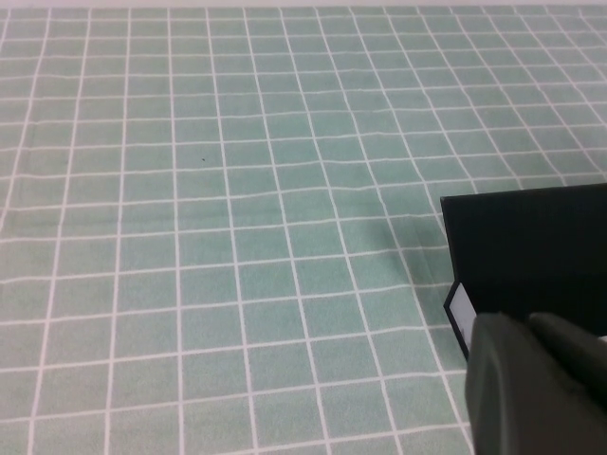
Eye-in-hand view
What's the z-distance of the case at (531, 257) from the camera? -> Around 447 mm.
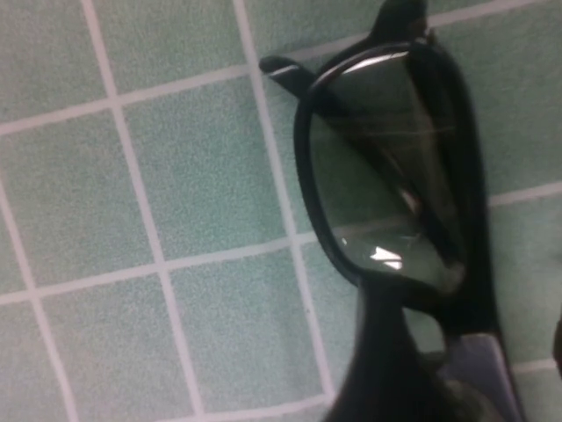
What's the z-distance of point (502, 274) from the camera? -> Around 148 mm.
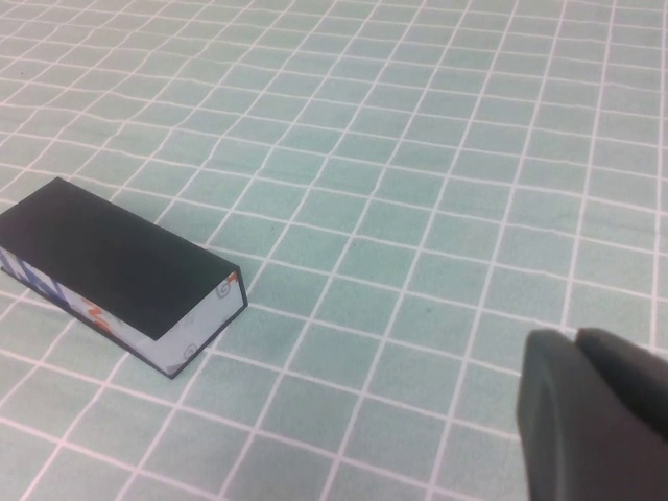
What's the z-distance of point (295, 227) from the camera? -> Around 457 mm.
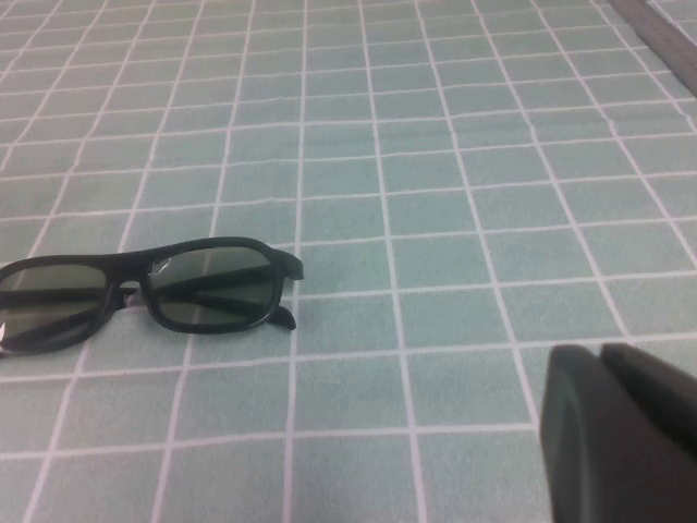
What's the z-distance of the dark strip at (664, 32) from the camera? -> Around 524 mm.
